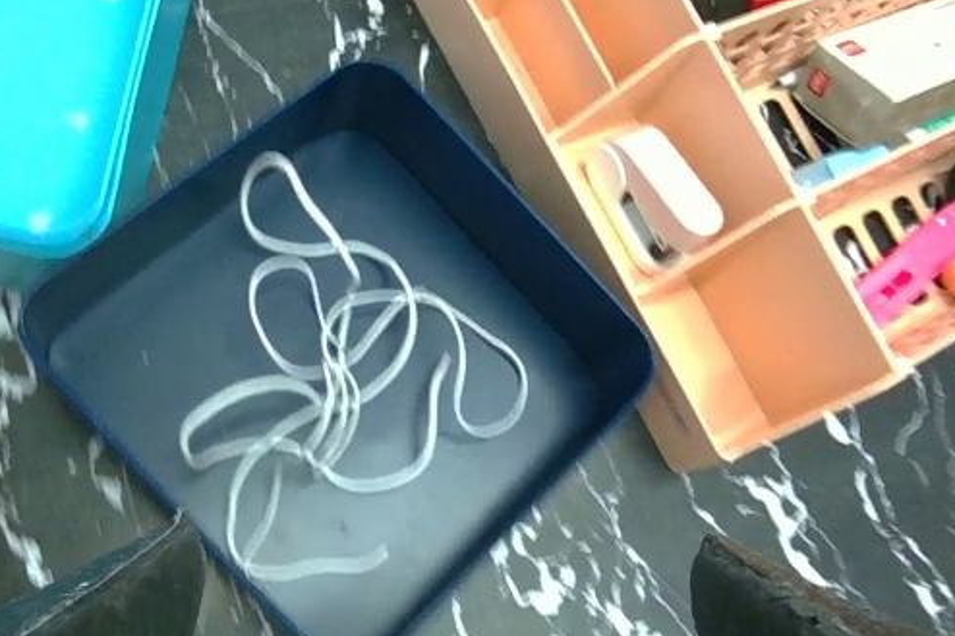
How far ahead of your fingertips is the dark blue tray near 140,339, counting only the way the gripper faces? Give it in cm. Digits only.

17.0

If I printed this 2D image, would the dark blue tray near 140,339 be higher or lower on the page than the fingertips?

Higher

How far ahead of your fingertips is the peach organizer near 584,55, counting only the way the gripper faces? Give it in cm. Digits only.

28.2

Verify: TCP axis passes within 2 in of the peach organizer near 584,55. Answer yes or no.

No

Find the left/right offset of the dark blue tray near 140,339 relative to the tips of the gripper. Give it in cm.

left: 12.8

